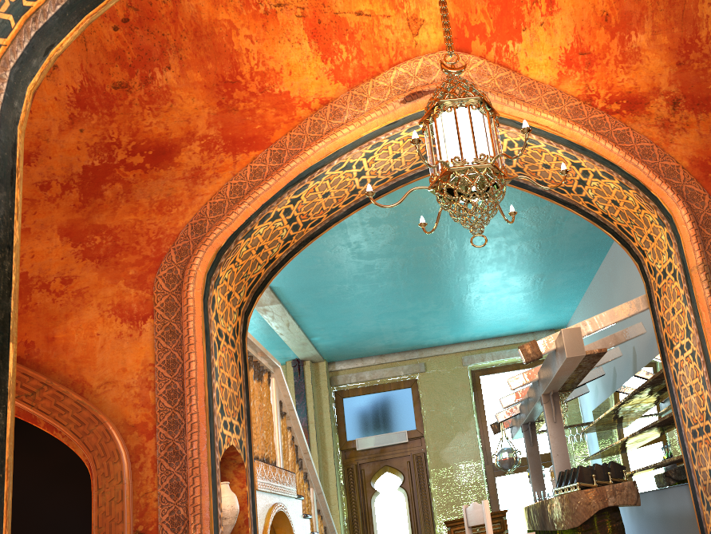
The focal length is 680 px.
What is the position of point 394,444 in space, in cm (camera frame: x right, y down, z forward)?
(71, 319, 1232)

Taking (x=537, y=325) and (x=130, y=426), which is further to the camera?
(x=537, y=325)

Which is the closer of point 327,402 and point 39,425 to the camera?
point 39,425

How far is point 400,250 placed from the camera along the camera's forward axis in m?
8.40

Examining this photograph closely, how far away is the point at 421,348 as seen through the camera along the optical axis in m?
12.7

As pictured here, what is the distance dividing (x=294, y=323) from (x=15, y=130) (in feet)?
24.1

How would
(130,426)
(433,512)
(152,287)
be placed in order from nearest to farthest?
(130,426) → (152,287) → (433,512)

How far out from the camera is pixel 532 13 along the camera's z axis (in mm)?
5397

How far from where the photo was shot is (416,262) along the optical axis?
880 centimetres

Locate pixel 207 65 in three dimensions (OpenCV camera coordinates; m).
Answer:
(-1.06, -1.48, 5.66)

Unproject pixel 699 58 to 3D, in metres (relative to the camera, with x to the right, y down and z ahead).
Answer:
(2.80, -1.78, 5.37)

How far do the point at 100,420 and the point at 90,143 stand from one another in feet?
6.80

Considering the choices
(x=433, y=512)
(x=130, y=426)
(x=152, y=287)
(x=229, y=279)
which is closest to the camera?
(x=130, y=426)

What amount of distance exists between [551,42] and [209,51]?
8.45 feet

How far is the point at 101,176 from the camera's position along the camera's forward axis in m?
5.63

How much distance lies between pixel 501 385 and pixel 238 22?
28.6 ft

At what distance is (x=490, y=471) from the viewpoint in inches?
467

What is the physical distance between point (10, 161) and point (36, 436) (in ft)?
10.9

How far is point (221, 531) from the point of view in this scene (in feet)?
15.8

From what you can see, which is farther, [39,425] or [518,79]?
[518,79]

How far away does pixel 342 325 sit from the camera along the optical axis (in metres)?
10.9

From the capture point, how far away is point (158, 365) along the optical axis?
5.04 meters

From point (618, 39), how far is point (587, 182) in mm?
1172
